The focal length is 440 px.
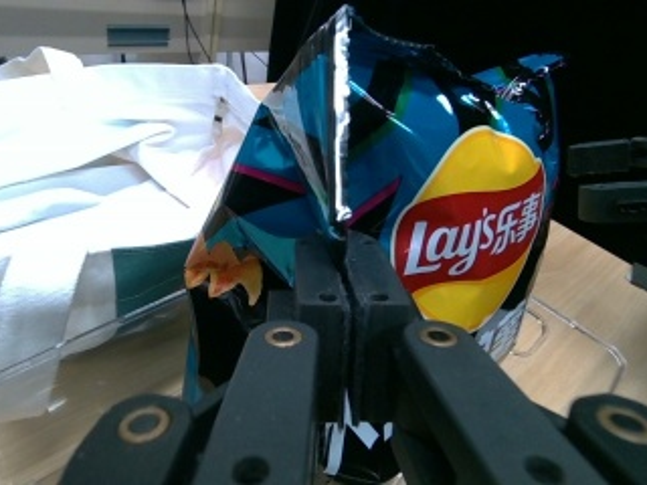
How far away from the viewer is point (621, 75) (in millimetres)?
917

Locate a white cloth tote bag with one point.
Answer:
(11, 182)

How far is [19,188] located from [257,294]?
0.267 m

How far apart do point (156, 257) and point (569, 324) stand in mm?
340

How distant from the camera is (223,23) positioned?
1.579 meters

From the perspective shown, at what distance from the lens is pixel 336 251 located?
99mm

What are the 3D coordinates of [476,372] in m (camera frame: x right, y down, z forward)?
(0.022, 0.019, 0.065)

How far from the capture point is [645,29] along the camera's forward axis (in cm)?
85.8

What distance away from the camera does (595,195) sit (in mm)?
284

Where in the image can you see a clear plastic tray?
[1,405]

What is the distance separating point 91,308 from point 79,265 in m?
0.024

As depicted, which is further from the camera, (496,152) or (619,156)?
(619,156)

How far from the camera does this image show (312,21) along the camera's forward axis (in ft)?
4.705

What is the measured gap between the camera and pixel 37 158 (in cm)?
30.5

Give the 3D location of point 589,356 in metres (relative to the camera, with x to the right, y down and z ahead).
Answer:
(0.202, 0.088, 0.351)

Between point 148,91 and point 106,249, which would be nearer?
point 106,249

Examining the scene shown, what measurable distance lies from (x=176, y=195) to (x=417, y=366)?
328 millimetres

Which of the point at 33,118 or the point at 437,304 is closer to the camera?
the point at 437,304

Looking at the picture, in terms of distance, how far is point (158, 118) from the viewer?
1.153 feet
